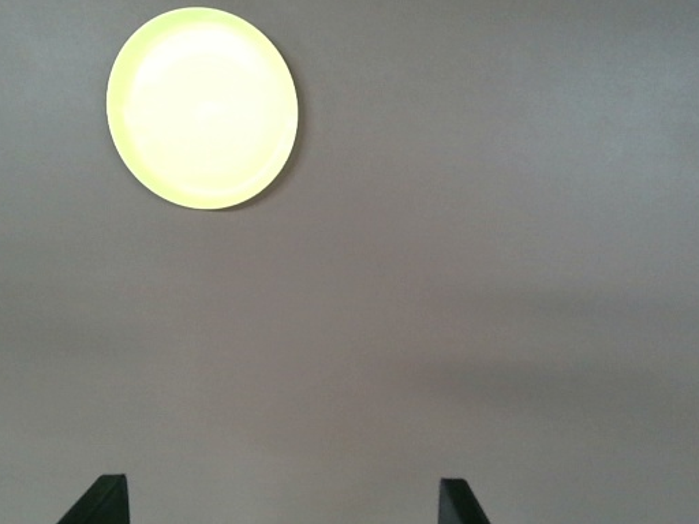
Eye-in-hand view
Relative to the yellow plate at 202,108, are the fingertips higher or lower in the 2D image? lower
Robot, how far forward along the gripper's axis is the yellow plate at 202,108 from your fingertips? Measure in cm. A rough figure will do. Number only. 38
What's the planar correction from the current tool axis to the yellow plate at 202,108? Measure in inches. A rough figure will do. left: 4, then up: 8
